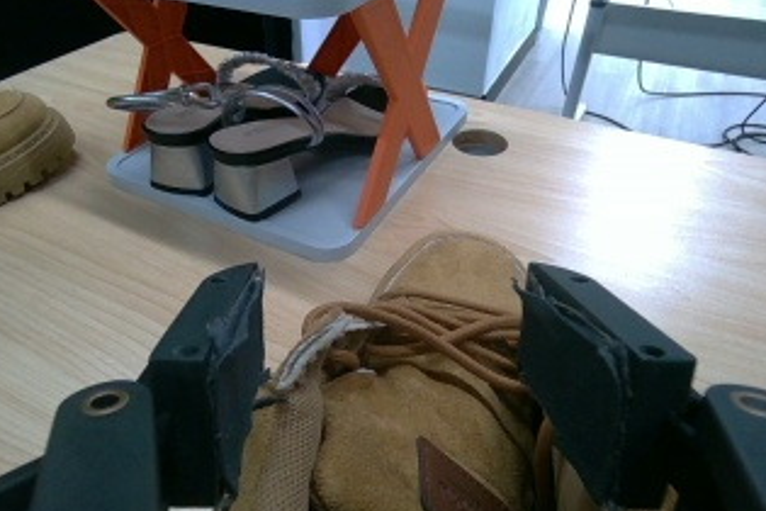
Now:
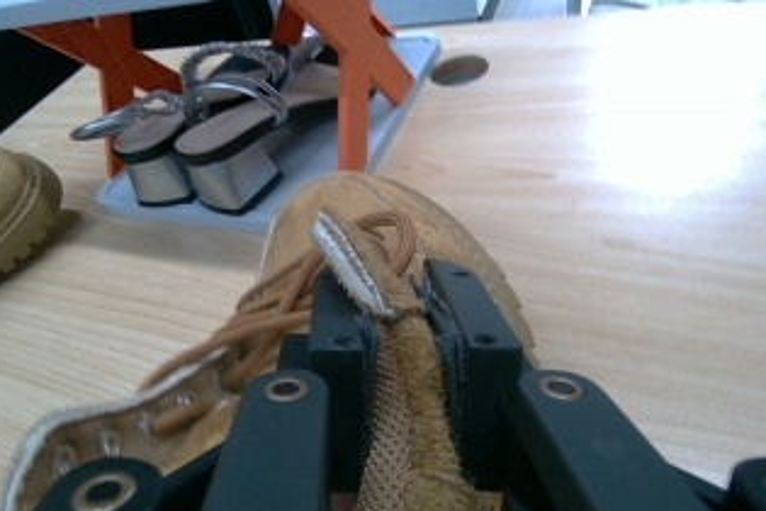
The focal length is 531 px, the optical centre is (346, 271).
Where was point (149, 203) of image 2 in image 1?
[162, 185]
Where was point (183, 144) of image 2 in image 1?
[217, 140]
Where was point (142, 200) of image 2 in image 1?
[155, 181]
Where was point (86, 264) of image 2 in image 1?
[81, 228]
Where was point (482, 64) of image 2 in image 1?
[501, 143]
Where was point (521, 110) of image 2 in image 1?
[531, 194]
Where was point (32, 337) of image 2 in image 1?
[11, 287]
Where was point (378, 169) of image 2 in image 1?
[390, 212]
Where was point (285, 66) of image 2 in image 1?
[319, 93]
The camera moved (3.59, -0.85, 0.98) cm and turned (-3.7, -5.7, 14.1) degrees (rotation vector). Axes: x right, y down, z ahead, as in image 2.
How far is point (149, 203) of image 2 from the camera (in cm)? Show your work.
In image 1: (162, 185)
Lens distortion: small
Corrected for the turn = (162, 185) rotated by (3.7, 5.7, -14.1) degrees = (198, 193)
Disparity in x = 198 - 149 = 49 px
Pixels from centre = 198 - 346 = -148 px
Depth = (focal length * move right - pixels from centre * move ahead) / disparity = (531 * 3.59 - (-148) * 0.98) / 49 = (1906.29 - (-145.04)) / 49 = 2051.33 / 49 = 41.9 cm
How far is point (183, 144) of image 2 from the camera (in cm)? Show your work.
In image 1: (217, 140)
Lens distortion: small
Corrected for the turn = (217, 140) rotated by (3.7, 5.7, -14.1) degrees = (238, 136)
Disparity in x = 238 - 183 = 55 px
Pixels from centre = 238 - 346 = -108 px
Depth = (focal length * move right - pixels from centre * move ahead) / disparity = (531 * 3.59 - (-108) * 0.98) / 55 = (1906.29 - (-105.84)) / 55 = 2012.13 / 55 = 36.6 cm
